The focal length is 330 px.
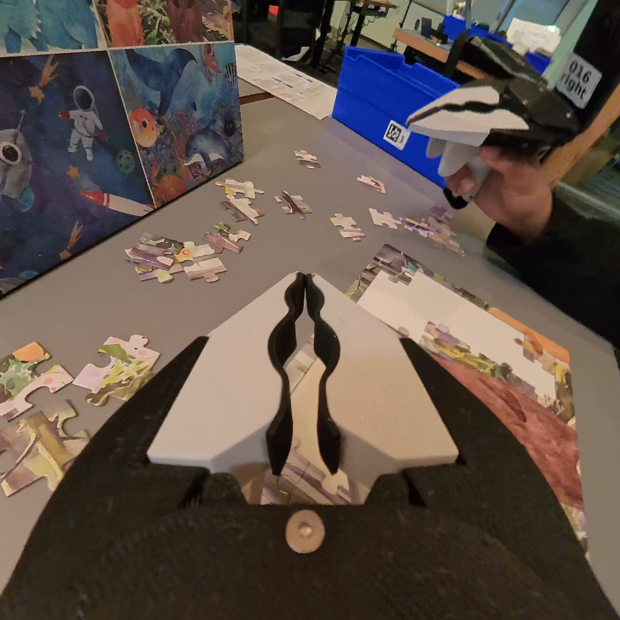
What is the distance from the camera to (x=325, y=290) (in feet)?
0.391

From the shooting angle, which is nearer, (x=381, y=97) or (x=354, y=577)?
(x=354, y=577)

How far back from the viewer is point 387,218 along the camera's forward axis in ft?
1.331

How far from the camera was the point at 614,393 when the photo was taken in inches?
12.28

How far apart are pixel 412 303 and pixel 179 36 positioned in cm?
29.8

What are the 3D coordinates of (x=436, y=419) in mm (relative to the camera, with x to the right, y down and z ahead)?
(28, 24, 73)

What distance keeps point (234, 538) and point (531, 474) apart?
0.180 ft

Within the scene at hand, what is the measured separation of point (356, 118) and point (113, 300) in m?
0.520

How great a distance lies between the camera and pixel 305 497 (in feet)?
0.576

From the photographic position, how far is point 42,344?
7.35 inches

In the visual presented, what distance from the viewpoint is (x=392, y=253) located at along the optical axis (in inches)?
14.09

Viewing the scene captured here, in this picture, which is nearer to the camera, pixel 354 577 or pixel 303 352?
pixel 354 577

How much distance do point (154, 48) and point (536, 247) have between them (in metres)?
0.403

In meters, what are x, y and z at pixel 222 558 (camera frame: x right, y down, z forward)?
(-0.013, 0.036, 0.047)

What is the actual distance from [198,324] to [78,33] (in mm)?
189

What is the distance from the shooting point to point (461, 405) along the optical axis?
0.076 meters

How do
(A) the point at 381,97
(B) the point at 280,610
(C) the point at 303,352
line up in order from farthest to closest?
(A) the point at 381,97, (C) the point at 303,352, (B) the point at 280,610

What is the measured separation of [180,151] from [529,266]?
1.283 ft

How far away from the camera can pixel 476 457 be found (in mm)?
65

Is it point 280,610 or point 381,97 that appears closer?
point 280,610

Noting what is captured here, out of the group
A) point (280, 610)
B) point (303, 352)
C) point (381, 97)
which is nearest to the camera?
point (280, 610)

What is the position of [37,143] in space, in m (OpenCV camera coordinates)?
(-0.159, -0.097, 0.192)

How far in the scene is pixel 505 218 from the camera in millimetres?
362
